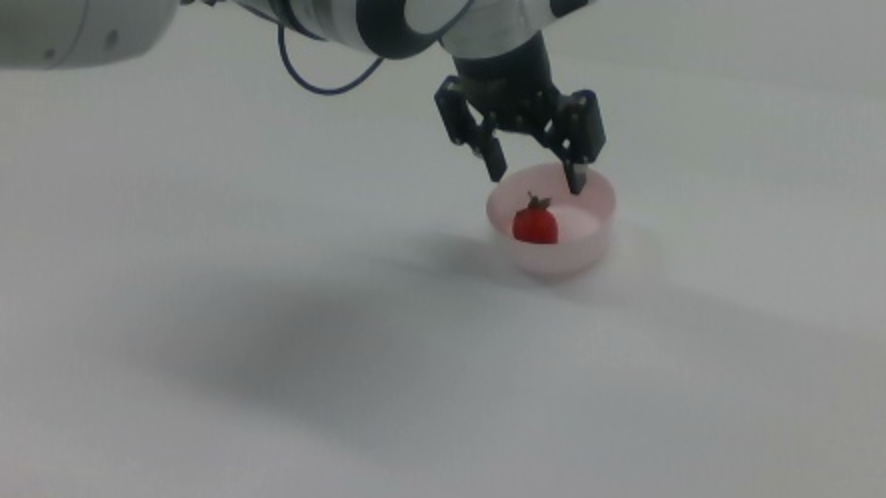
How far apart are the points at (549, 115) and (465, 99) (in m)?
0.082
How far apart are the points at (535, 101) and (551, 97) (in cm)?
1.5
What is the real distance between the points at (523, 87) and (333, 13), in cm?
19.6
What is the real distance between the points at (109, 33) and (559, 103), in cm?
42.7
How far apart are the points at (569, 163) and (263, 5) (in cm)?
29.5
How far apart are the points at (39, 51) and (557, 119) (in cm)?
49.1
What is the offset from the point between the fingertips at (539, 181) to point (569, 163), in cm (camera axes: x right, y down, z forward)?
2.1, -1.9, -5.5
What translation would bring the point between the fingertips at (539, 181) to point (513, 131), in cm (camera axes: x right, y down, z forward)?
-2.6, -4.5, -4.7
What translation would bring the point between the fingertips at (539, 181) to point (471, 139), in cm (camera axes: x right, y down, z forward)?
-6.0, -3.7, -0.7
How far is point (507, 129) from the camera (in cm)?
102.2
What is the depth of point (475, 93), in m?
0.969
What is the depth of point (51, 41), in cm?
63.7
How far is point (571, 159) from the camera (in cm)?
100.8
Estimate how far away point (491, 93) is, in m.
0.960
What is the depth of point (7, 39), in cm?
62.0
